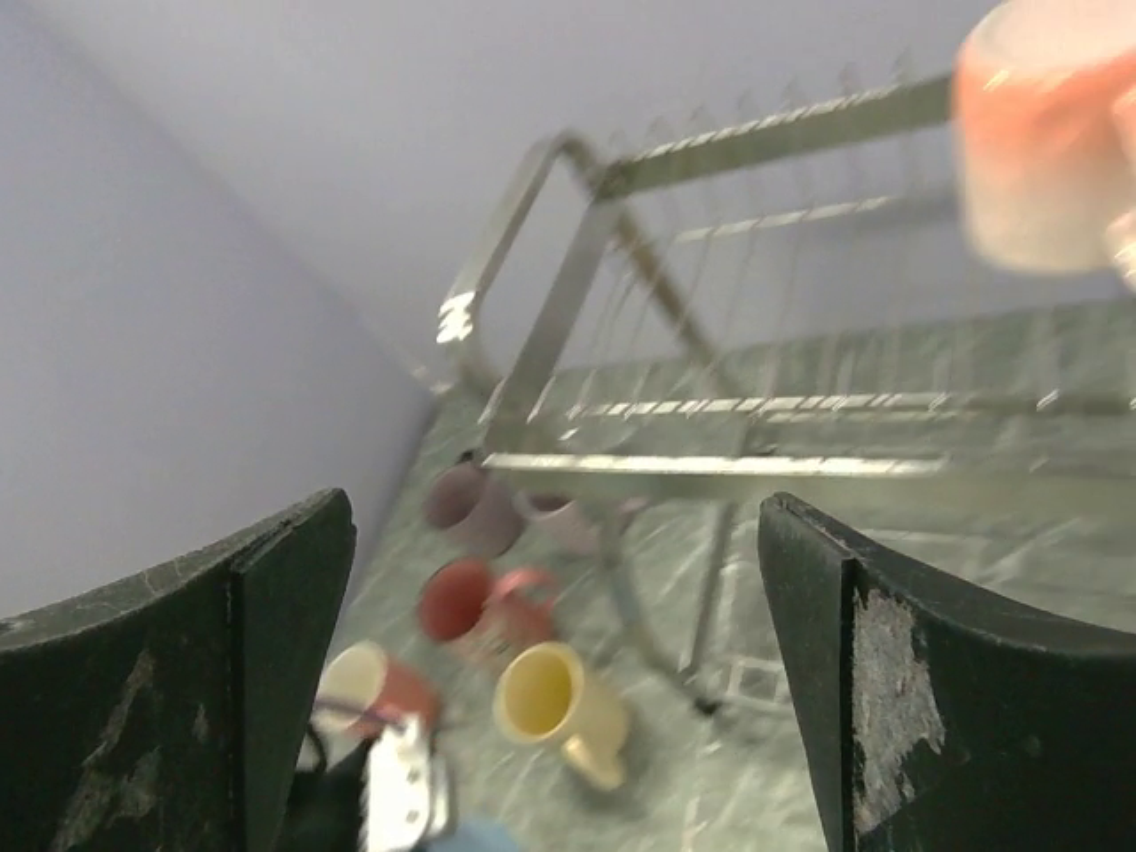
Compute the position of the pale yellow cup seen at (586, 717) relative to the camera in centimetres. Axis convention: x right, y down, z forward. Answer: (0.4, 24.3, 57.0)
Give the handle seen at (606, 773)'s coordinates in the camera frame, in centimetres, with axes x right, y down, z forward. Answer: (2.1, 29.8, 58.7)
